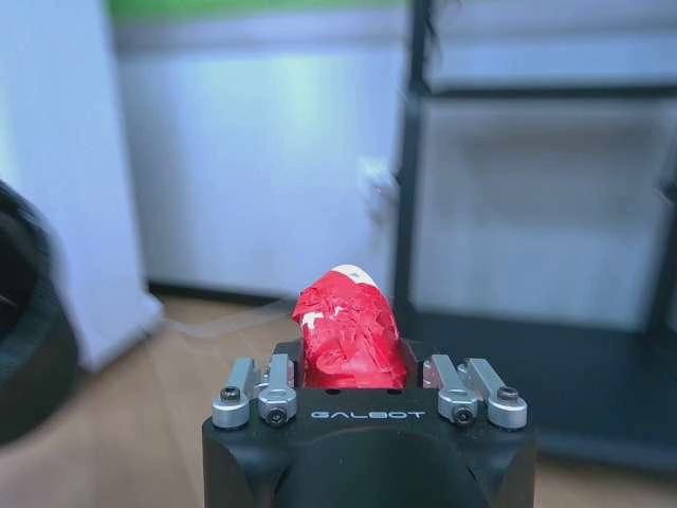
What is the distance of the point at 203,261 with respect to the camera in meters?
1.22

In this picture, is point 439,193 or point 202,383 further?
point 439,193

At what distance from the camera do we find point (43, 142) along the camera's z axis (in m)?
0.69

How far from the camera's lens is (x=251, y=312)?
3.941ft

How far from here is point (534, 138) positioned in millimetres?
897

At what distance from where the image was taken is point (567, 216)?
36.58 inches

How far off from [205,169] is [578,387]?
994 mm

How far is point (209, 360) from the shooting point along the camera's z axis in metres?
0.97

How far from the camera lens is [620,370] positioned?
78.0cm

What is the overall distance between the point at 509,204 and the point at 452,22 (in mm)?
415

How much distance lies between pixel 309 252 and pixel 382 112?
0.40 metres

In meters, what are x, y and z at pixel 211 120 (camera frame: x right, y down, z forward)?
(-0.318, -0.357, 1.075)

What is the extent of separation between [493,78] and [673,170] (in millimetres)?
381

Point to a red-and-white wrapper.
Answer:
[350,330]

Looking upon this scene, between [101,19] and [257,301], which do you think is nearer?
[101,19]

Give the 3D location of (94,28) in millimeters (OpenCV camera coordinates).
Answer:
(-452, -434, 778)

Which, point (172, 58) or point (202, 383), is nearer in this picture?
point (202, 383)

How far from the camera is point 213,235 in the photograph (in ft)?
3.88
